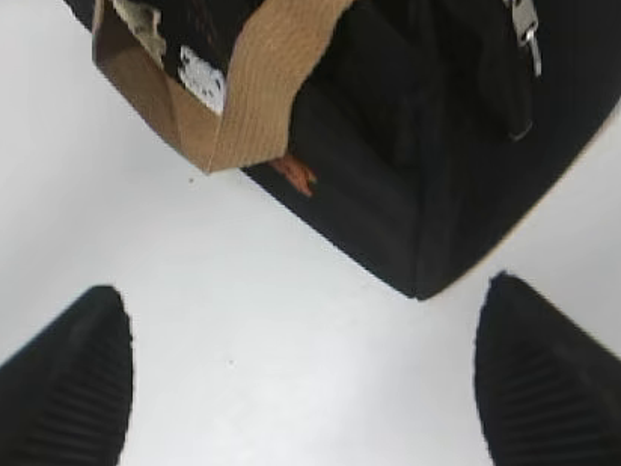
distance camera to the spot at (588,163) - 33.7 centimetres
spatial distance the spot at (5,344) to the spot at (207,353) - 10.9 centimetres
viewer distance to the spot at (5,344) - 38.5 centimetres
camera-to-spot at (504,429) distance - 10.9 centimetres
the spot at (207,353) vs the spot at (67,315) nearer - the spot at (67,315)
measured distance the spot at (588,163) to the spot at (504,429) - 25.6 centimetres
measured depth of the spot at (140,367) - 36.7 centimetres
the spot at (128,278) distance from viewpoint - 37.6 centimetres
